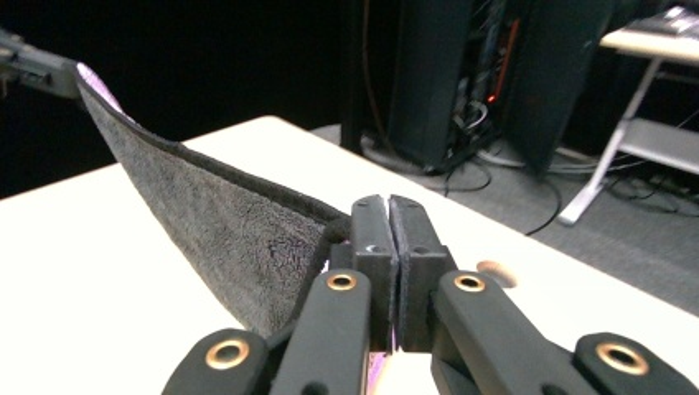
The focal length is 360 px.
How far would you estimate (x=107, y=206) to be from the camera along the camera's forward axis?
0.479 m

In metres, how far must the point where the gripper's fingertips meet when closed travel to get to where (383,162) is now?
1.825

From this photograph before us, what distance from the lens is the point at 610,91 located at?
1.821m

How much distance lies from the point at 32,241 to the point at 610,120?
7.648ft

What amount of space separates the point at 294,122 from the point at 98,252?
1.258 m

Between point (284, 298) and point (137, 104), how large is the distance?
3.893ft

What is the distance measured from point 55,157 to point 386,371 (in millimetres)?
1137

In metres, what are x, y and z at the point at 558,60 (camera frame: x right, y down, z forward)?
(0.883, -0.580, 1.502)

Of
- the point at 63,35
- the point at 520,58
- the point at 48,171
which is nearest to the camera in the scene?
the point at 63,35

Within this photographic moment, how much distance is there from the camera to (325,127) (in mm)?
1760

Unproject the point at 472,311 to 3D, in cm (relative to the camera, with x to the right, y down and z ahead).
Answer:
(2.1, 2.0, 6.1)

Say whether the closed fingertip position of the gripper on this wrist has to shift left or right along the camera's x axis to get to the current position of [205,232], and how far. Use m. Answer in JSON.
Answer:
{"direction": "left", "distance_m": 0.091}

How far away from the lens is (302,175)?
56.2 centimetres

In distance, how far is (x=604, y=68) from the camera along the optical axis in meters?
1.795

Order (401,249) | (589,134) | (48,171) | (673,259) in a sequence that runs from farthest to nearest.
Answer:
(589,134)
(673,259)
(48,171)
(401,249)

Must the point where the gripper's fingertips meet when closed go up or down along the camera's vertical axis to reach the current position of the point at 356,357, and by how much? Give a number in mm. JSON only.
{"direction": "down", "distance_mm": 17}

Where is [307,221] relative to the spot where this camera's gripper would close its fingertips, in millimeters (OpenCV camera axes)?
(-23, 2, 14)

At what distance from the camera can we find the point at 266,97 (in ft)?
4.739

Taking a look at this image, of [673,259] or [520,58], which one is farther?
[520,58]

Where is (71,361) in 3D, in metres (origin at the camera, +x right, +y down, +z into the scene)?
(-0.237, 0.141, 0.304)

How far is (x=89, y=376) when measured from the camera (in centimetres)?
29.4

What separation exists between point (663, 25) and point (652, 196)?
1.000 m

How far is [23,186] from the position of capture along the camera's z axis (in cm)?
98.1

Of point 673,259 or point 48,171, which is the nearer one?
point 48,171

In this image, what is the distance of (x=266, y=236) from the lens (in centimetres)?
16.2

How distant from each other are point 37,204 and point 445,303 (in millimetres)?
600

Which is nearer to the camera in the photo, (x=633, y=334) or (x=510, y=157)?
(x=633, y=334)
